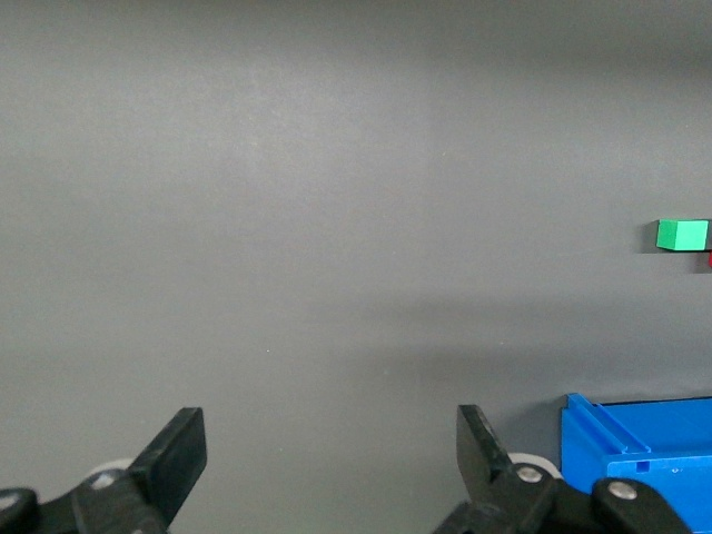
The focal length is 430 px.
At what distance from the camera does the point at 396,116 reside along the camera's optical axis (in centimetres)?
52.7

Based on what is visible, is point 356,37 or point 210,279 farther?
point 210,279

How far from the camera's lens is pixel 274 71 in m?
0.519

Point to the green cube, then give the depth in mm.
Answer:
(681, 234), 525 mm

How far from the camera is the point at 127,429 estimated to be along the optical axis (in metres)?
0.595

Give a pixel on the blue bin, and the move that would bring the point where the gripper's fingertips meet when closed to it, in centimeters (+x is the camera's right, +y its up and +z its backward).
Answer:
[640,462], offset (30.2, -13.5, -27.9)

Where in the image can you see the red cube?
(708, 260)

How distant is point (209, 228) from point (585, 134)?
1.593 ft

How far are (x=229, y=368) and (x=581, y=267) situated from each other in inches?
18.99

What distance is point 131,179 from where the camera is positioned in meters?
0.541

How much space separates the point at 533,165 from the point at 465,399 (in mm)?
320

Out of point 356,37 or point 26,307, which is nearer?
point 356,37

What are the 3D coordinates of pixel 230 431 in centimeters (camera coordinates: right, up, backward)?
(-17.8, -22.0, -59.4)

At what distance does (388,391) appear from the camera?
583 mm

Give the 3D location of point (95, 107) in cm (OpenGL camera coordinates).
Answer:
(-32.6, 20.3, -52.7)

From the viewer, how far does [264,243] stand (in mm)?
552

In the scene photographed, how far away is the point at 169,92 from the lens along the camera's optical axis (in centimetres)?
52.4

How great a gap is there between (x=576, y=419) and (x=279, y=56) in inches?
23.09

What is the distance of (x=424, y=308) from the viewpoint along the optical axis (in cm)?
56.5

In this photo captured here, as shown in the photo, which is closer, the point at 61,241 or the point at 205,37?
the point at 205,37
